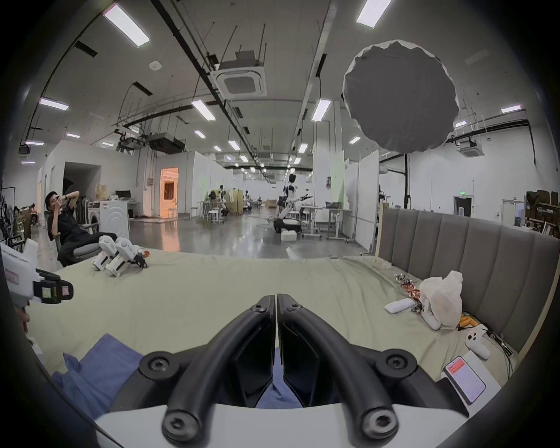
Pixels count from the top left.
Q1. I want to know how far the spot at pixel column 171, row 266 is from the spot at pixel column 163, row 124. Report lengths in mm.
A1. approximately 7724 millimeters

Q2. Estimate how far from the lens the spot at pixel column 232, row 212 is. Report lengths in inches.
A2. approximately 272.2 inches

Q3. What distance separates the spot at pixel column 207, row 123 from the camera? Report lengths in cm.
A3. approximately 582.3 centimeters

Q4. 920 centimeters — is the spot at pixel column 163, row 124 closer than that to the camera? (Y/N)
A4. Y

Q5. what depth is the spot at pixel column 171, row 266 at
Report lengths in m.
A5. approximately 0.763 meters

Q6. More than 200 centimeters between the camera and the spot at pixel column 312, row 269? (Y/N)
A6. N

